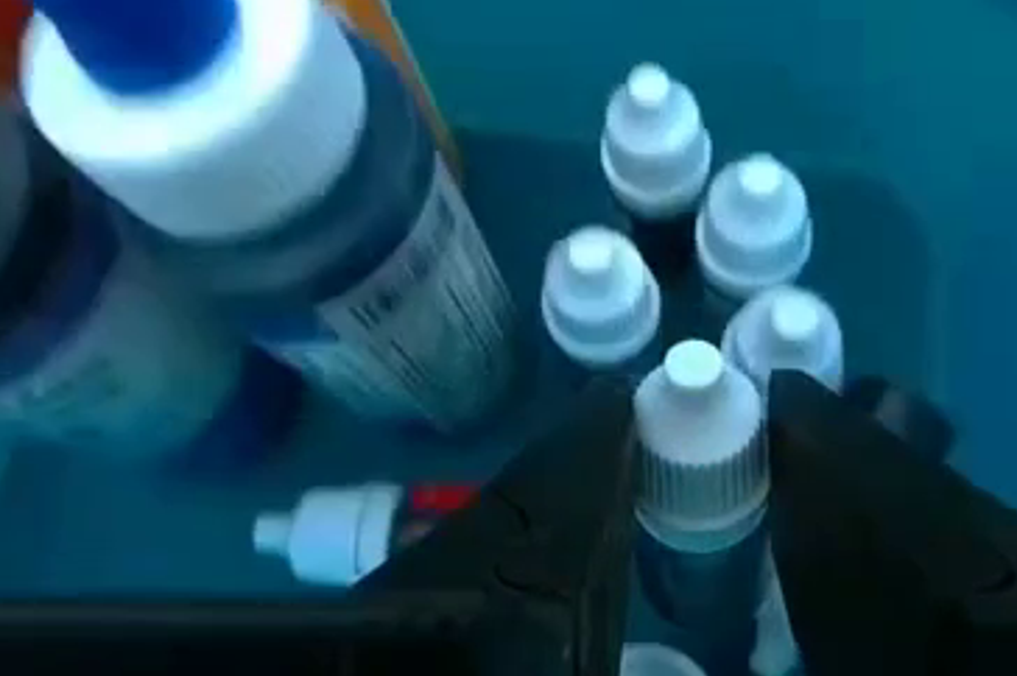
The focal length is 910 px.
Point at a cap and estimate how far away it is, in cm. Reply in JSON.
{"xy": [655, 138], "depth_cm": 13.3}
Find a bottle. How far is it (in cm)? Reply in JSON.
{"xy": [227, 110], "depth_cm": 8.1}
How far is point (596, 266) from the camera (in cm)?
12.4
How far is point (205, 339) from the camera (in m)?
0.129
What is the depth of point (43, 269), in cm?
10.1
